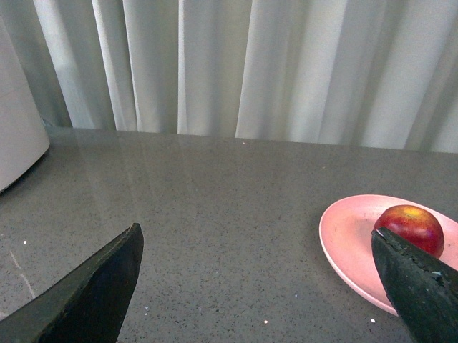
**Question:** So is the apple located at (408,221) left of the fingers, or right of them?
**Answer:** right

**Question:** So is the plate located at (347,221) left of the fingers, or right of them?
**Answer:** right

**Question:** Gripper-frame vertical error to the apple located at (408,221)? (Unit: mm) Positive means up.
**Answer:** -165

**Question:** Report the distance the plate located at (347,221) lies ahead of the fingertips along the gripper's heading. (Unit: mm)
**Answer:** 286

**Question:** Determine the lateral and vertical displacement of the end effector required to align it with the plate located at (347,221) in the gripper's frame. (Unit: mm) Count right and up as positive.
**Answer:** [185, -227]

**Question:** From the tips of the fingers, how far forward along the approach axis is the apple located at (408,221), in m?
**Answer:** 0.21

